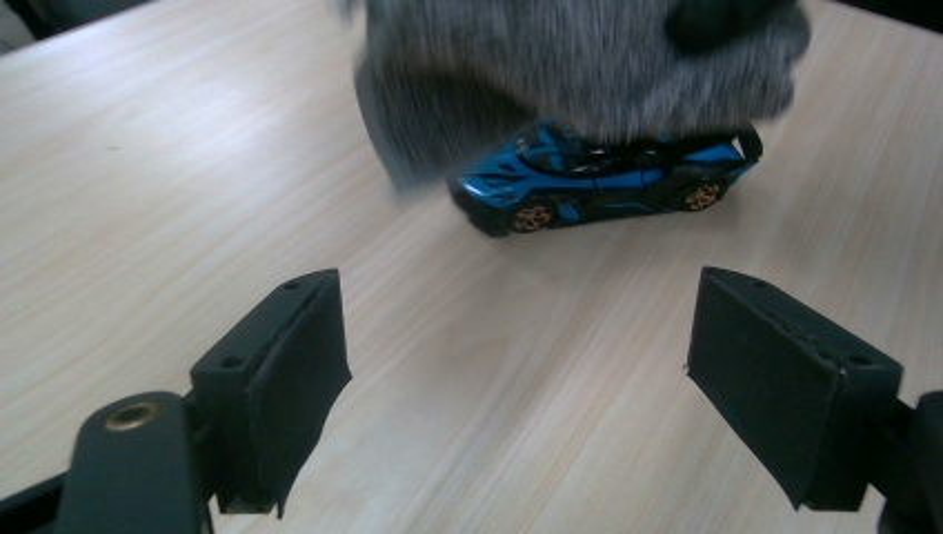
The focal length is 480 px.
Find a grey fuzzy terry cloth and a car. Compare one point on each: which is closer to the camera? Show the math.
Grey fuzzy terry cloth: pixel (477, 67), depth ≈ 12.6 cm
Car: pixel (559, 181), depth ≈ 22.4 cm
Comparison: 12.6 < 22.4
Answer: grey fuzzy terry cloth
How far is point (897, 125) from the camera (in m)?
0.301
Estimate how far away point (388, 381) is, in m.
0.189
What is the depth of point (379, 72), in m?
0.132
